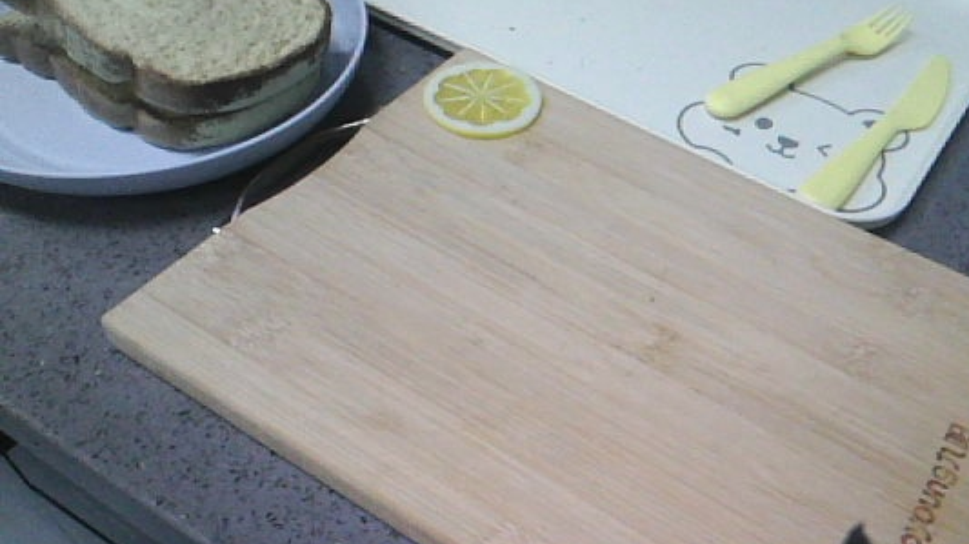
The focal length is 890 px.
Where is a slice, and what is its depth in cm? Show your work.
Location: (479, 99)
Edge pixels: (424, 100), (540, 100)
Size in the image = 540 − 424 = 116 px
Physical size ≈ 5.8 cm
Distance from the camera = focal length × physical size ÷ size in the image = 890 × 5.8 ÷ 116 = 44.5 cm
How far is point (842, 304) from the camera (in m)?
0.391
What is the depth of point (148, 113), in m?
0.418
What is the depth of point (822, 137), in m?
0.482
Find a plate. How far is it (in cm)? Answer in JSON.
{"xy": [59, 150], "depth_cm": 42.9}
